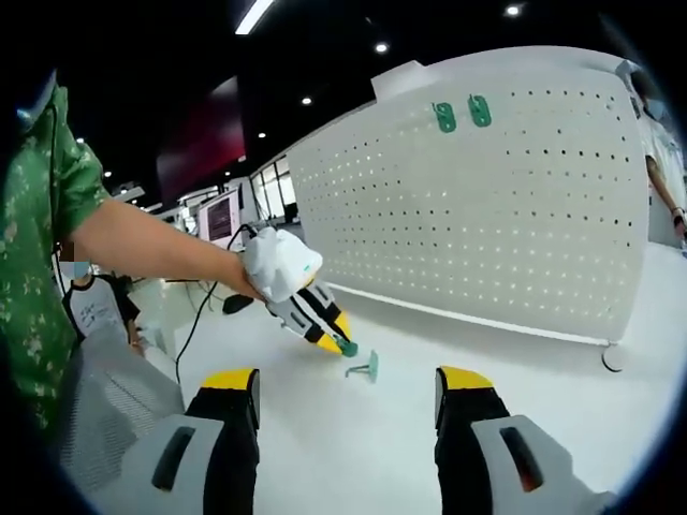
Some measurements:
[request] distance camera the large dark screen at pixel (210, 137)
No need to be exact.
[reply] ~62 centimeters
